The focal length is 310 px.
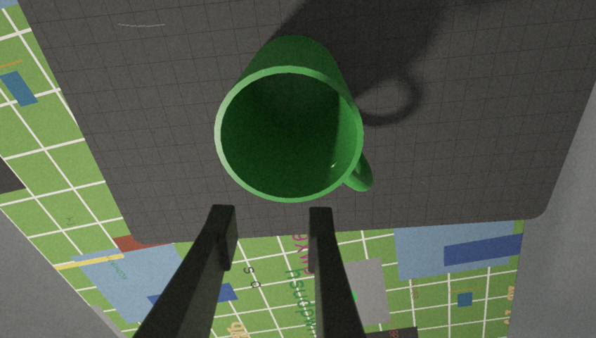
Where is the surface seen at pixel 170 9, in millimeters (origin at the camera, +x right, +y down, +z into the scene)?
(-93, -115, 222)

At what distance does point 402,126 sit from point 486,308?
0.288 meters

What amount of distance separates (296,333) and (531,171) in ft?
1.118

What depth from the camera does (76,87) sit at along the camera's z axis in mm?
252

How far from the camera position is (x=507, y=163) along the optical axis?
284 millimetres

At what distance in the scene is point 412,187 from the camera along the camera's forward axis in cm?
29.8

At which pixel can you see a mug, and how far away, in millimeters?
(292, 125), 262 millimeters

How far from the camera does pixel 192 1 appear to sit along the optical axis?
219 millimetres

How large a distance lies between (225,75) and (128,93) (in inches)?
3.26

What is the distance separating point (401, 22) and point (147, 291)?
0.400 meters

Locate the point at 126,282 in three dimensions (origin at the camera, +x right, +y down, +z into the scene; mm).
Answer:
(-208, 136, 371)

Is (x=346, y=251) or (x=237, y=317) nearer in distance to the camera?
(x=346, y=251)

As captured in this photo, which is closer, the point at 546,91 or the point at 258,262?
the point at 546,91

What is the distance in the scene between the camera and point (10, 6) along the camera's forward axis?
0.731 ft

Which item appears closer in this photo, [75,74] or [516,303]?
[75,74]

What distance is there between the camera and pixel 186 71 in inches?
9.62

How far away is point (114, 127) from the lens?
0.883 feet

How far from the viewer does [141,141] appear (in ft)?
0.904
